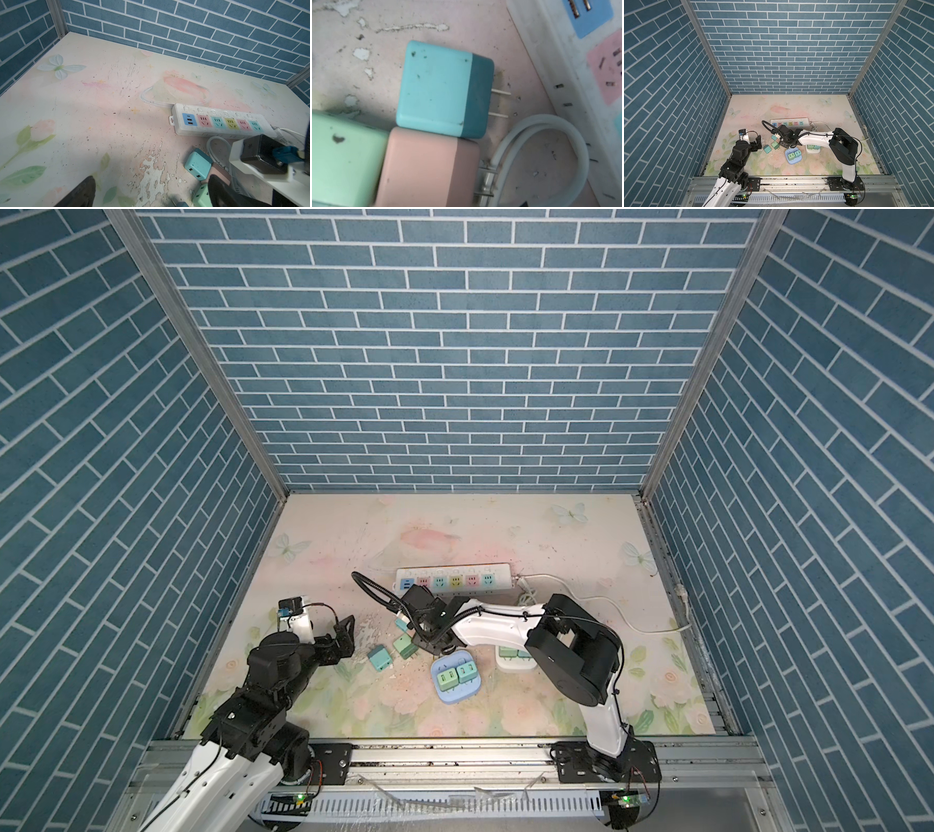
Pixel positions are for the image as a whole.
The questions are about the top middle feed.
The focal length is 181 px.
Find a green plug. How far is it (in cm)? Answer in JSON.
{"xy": [321, 166], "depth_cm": 7.6}
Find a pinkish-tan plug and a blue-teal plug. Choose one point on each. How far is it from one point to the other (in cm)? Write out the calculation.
Pinkish-tan plug: at (427, 174), depth: about 8.8 cm
Blue-teal plug: at (444, 87), depth: about 9.0 cm
Gap in the image plane: about 4.1 cm
Depth gap = 9.0 - 8.8 = 0.2 cm
Straight-line distance = sqrt(gap in the image plane^2 + depth gap^2) = sqrt(4.1^2 + 0.2^2) = 4.1 cm
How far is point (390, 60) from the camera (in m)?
0.106
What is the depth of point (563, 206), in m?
0.134
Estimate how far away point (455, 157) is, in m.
0.092
